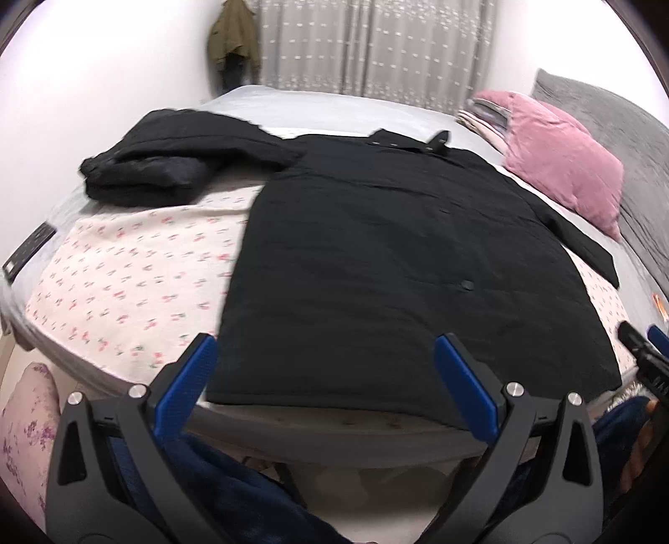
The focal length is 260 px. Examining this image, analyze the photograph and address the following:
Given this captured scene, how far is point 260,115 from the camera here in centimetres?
95.2

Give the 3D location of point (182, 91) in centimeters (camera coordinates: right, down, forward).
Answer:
(-108.9, -135.2, 142.3)

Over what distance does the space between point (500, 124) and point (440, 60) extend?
4.999 ft

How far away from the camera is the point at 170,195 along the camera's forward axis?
36.0 cm

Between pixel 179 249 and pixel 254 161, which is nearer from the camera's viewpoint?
pixel 179 249

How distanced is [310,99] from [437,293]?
4.372ft

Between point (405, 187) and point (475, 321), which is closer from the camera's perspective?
point (475, 321)

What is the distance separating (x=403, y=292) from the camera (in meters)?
0.246

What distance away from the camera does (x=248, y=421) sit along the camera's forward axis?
0.174 meters

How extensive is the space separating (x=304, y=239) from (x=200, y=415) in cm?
21.2

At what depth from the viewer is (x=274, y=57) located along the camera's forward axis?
5.789ft

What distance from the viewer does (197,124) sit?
39.0cm

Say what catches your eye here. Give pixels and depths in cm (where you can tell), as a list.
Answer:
- remote (29, 251)
- long black coat (397, 260): 28.7 cm
- cherry-print sheet (138, 272): 26.8 cm

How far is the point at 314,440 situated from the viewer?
179 millimetres

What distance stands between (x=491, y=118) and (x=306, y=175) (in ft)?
3.663

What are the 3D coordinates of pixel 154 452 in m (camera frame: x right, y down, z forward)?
(-0.043, 0.047, 0.042)

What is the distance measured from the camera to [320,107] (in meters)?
1.068

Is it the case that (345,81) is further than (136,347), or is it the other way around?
(345,81)
